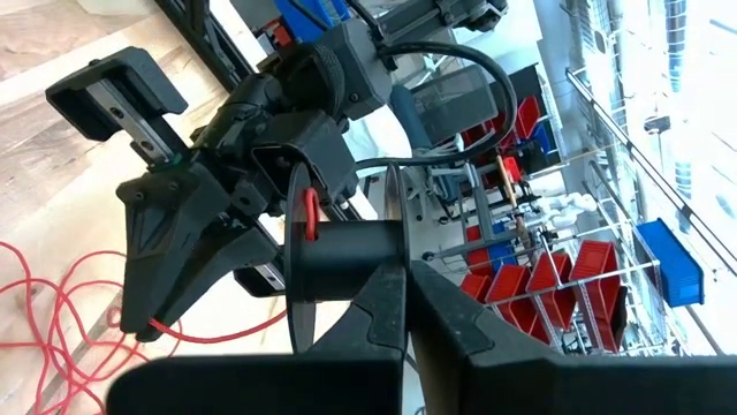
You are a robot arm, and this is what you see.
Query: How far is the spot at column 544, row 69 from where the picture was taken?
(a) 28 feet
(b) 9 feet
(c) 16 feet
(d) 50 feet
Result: c
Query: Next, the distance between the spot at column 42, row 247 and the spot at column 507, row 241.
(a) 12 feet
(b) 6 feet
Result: a
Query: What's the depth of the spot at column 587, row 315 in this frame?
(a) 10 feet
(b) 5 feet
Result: a
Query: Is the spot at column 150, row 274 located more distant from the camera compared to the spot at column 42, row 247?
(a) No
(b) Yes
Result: a
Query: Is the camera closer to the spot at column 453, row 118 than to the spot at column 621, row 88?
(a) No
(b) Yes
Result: b
